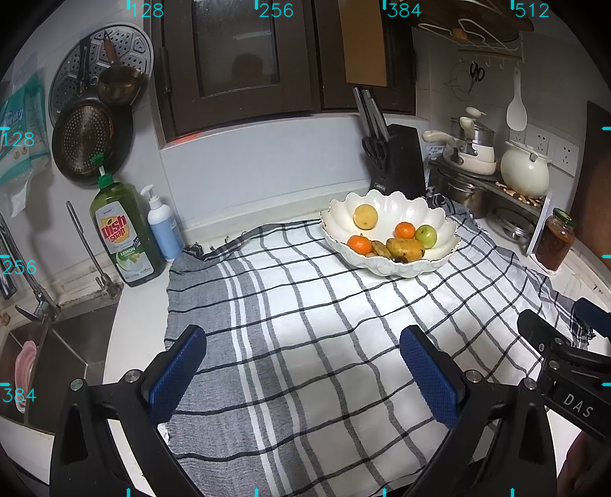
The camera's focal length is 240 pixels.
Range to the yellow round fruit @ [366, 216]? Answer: 49.4 cm
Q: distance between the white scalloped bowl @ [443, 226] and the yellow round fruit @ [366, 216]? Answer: 17.7 cm
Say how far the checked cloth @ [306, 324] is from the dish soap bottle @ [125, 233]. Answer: 38.9 cm
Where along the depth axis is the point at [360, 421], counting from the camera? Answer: 21.7 cm
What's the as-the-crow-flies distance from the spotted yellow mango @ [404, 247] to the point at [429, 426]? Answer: 30.4 cm
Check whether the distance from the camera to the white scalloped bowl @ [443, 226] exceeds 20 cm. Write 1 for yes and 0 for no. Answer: 1
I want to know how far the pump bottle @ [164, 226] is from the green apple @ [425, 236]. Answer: 54.3 cm
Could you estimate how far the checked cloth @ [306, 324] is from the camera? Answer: 34.2 cm
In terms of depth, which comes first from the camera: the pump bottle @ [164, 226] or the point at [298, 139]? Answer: the pump bottle @ [164, 226]
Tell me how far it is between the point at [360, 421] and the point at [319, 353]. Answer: 11.1 cm
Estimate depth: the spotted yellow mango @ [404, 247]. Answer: 40.3 cm
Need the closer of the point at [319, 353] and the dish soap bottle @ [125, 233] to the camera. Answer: the point at [319, 353]
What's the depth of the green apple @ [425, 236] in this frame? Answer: 42.8 cm
